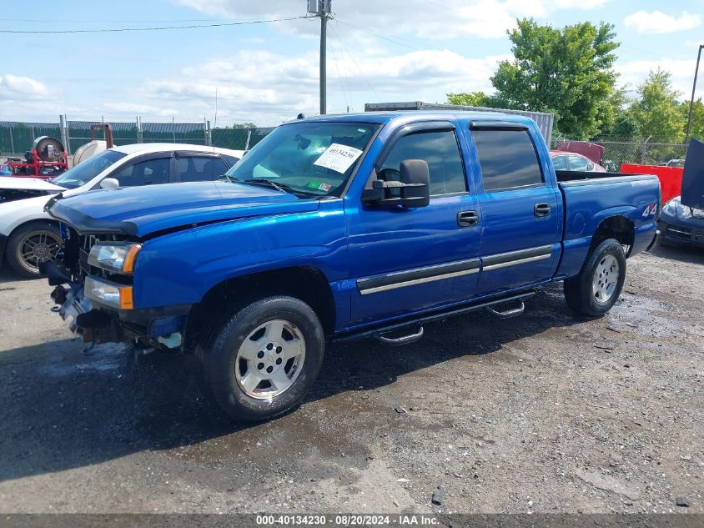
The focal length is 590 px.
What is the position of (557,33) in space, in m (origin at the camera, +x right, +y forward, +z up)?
(10.51, 29.98, 11.77)

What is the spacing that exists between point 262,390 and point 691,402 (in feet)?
10.3

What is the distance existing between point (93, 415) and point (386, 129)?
109 inches

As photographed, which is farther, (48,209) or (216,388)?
(48,209)

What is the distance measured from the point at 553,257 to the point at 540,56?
92.2 ft

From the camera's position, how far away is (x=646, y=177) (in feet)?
20.8

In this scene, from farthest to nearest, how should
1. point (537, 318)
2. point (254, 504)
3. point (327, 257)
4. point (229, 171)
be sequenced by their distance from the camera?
point (537, 318) → point (229, 171) → point (327, 257) → point (254, 504)

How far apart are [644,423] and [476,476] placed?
1.46 metres

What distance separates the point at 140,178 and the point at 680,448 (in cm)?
637

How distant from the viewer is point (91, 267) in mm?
3739

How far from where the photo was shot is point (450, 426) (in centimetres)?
385

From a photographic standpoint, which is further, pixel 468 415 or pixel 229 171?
pixel 229 171

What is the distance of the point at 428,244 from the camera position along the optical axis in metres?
4.30

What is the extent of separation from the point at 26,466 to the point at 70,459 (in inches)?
8.7

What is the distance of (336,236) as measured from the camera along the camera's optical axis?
382cm

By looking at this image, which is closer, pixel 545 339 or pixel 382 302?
pixel 382 302

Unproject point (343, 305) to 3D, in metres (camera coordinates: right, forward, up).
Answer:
(-0.06, 3.98, -0.28)

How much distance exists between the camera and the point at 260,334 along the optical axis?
147 inches

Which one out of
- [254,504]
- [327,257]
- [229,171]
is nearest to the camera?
[254,504]

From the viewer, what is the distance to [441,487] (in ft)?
10.4

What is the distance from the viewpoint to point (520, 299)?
5357 millimetres

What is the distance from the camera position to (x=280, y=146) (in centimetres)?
478

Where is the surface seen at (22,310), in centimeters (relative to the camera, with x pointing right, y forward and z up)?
(-331, 589, -47)
